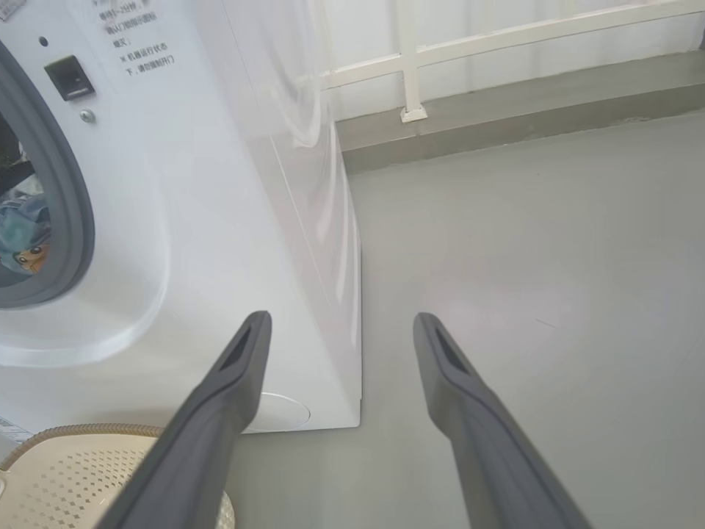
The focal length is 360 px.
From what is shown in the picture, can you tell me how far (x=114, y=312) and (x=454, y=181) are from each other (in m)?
0.70

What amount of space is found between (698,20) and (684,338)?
85.3 centimetres

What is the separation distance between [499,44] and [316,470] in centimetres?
90.4

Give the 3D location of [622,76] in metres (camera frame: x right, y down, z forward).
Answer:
(0.633, -0.440, 0.849)

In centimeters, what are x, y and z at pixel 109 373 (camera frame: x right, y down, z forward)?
(-26.4, 11.9, 37.4)

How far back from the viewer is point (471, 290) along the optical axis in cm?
59.2

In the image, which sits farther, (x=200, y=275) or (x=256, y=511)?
(x=256, y=511)

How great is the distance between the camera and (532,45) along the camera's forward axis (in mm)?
867

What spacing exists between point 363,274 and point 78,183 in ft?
1.61

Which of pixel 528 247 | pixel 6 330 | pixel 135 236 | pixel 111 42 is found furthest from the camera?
pixel 528 247

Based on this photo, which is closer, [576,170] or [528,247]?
[528,247]

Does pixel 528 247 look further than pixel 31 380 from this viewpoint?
Yes

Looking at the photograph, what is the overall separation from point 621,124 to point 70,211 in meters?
1.02

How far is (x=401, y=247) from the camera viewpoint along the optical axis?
70.2 cm

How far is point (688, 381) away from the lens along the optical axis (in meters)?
0.42

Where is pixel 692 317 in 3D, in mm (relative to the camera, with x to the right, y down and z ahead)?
(447, 69, 480)

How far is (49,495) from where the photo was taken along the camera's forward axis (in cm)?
42.7

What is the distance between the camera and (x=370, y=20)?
30.71 inches

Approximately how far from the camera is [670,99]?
79.2 cm

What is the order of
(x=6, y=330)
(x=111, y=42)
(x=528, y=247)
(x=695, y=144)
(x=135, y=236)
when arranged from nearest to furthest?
1. (x=111, y=42)
2. (x=135, y=236)
3. (x=6, y=330)
4. (x=528, y=247)
5. (x=695, y=144)

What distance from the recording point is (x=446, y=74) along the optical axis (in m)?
0.91

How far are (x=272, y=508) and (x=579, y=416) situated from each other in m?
0.38

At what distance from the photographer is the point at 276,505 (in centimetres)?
42.3
